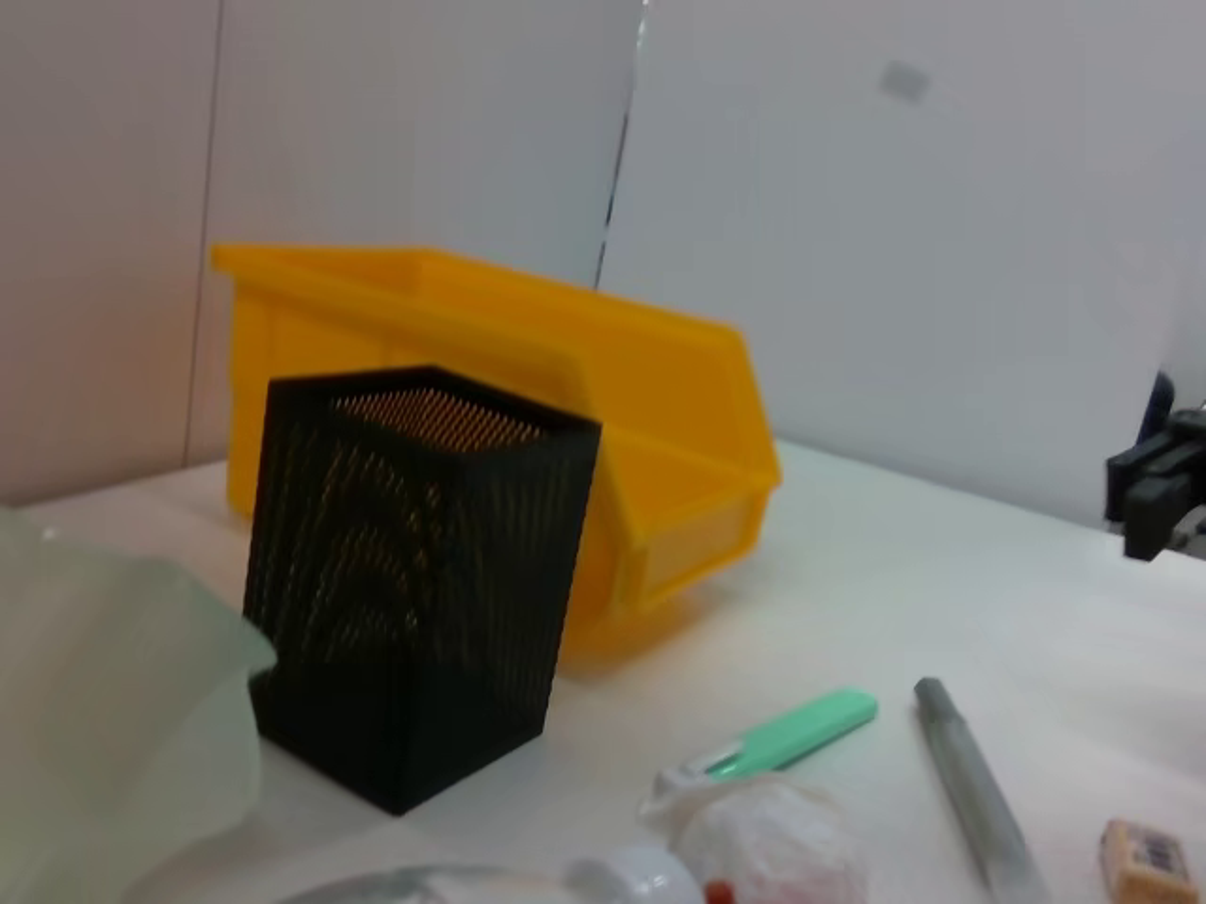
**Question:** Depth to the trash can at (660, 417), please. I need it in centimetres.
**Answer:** 52.0 centimetres or so.

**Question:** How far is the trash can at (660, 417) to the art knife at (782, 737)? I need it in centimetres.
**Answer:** About 17.8 centimetres apart.

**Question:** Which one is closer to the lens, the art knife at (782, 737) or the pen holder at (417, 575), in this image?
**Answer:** The pen holder is closest.

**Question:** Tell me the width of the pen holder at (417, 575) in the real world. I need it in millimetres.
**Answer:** Probably around 96 millimetres.

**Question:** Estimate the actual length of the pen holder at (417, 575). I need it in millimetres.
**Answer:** Around 135 millimetres, longest side.

